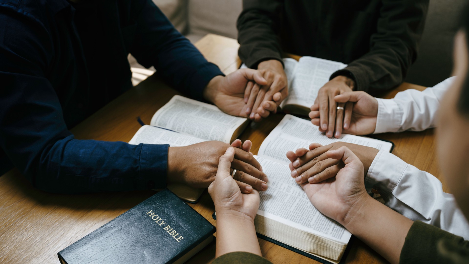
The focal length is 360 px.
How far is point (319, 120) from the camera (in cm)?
67.7
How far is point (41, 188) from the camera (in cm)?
56.9
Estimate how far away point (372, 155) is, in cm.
55.9
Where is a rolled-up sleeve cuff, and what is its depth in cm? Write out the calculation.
Location: (385, 173)
Endpoints: (376, 189), (395, 155)
Size in pixels = √((395 − 376)² + (189 − 155)²) = 39 px
Actual size ≈ 5.8 cm
Depth = focal length × actual size / size in pixels = 360 × 5.8 / 39 = 53.5 cm
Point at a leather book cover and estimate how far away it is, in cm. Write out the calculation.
Location: (143, 234)
Endpoints: (59, 256), (208, 221)
Size in pixels = √((208 − 59)² + (256 − 221)²) = 153 px
Actual size ≈ 20.4 cm
Depth = focal length × actual size / size in pixels = 360 × 20.4 / 153 = 48.0 cm
